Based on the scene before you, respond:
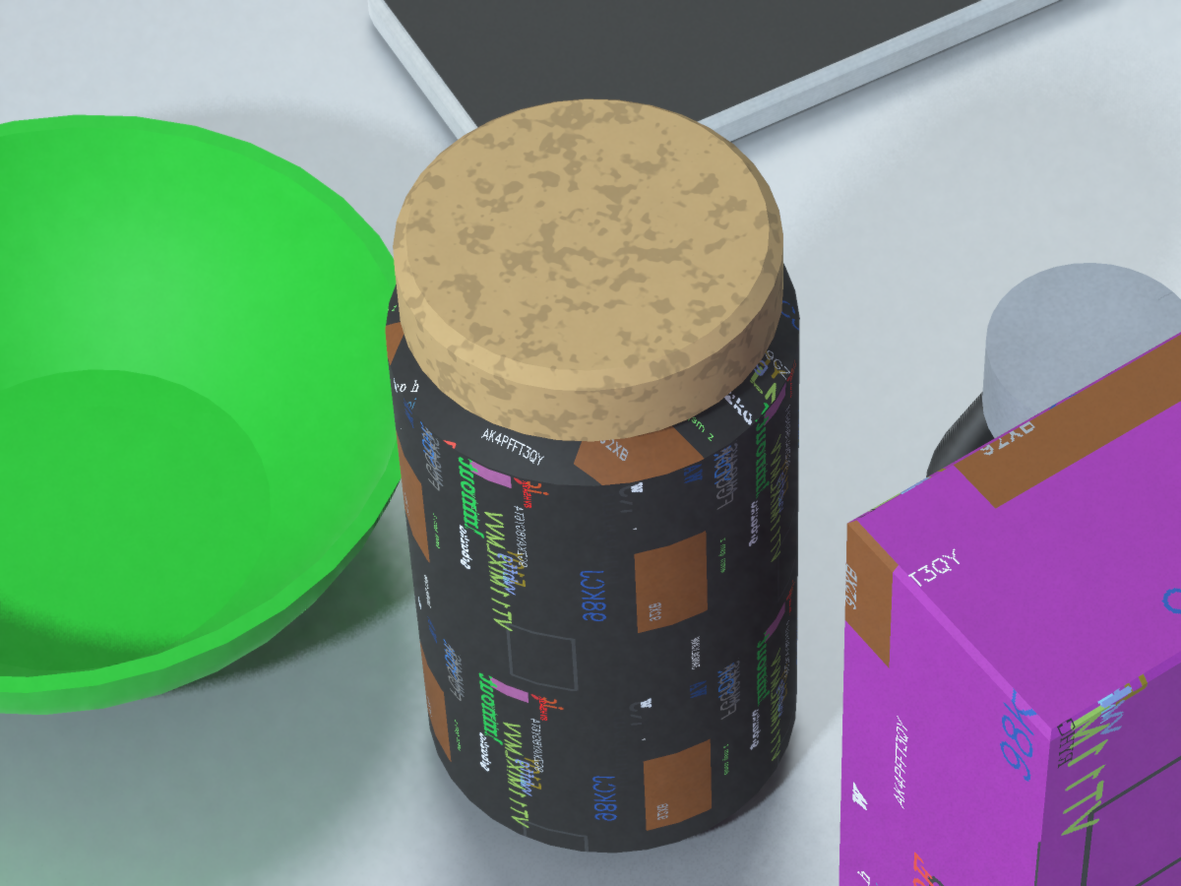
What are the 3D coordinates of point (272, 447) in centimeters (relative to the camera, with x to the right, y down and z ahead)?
(-5.5, 0.1, 70.2)

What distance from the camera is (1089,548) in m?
0.47

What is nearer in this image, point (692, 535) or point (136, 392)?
point (692, 535)

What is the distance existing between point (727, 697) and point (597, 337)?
0.272 ft

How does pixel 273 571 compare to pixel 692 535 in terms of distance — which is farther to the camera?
pixel 273 571

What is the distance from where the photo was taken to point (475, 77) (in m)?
0.75

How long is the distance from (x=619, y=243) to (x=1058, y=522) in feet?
0.41

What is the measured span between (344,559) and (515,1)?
0.16 metres

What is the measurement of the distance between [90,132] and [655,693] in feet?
0.53

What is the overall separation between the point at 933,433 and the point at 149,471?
13.5cm

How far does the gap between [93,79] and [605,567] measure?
0.22m

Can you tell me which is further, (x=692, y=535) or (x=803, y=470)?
(x=803, y=470)

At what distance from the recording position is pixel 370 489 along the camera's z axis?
669mm

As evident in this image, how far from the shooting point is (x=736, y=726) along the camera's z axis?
63.4cm

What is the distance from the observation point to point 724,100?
2.451 feet

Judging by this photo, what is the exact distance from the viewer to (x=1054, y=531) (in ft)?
1.53

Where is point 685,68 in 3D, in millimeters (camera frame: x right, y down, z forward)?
(17, -69, 753)

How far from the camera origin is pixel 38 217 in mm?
714

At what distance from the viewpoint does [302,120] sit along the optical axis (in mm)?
759

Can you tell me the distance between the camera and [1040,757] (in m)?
0.45

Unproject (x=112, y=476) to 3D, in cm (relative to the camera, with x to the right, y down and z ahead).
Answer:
(-8.2, 0.6, 70.2)
